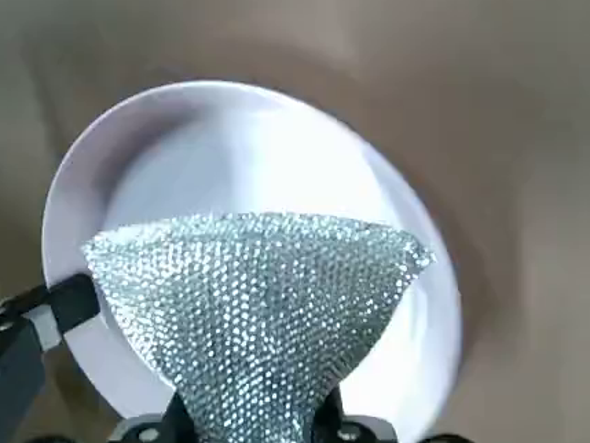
**does the spot at pixel (461, 231) sit further than 0.1 m away from the lens
True or false?**
true

**How far does the camera sit from the spot at pixel (58, 248)? Roughly is fine.**
0.24 m

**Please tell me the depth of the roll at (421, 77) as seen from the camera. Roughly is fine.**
not in view

**Find a silver sponge. Give the pixel, then the depth in meters.**
(259, 322), 0.12 m

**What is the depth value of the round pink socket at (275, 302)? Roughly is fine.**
can't see any round pink socket

